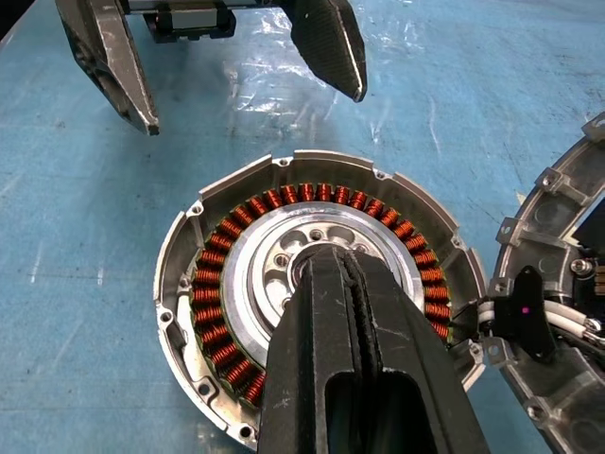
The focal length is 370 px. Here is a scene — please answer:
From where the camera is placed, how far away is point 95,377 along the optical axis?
11.5 cm

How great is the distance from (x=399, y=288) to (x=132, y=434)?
9.0 cm

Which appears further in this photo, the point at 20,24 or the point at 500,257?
the point at 20,24

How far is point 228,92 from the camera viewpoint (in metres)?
0.200

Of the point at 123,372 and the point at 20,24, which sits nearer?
the point at 123,372

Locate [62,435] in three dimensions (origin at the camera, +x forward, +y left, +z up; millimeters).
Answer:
(106, 68, -60)

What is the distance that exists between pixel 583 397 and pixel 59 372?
141 mm

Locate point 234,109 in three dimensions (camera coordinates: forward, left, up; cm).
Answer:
(19.3, 3.3, 6.2)

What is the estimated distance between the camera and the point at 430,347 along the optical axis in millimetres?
65

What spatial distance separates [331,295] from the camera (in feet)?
0.236

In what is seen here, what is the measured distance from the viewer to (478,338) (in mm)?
107

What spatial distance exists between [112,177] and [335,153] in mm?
98

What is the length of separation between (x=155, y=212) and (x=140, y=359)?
0.059 m

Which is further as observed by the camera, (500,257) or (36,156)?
(36,156)

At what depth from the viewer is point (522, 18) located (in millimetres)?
304

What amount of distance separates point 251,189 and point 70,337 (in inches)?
3.03

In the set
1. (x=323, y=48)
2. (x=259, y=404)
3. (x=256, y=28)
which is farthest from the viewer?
(x=256, y=28)

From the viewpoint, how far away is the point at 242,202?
128 millimetres

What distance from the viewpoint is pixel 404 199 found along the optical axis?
0.428 ft

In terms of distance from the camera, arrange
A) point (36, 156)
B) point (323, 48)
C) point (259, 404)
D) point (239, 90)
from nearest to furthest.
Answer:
point (259, 404) → point (323, 48) → point (36, 156) → point (239, 90)

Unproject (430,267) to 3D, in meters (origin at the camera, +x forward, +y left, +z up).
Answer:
(0.121, -0.043, -0.013)

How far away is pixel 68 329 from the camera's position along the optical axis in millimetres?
123
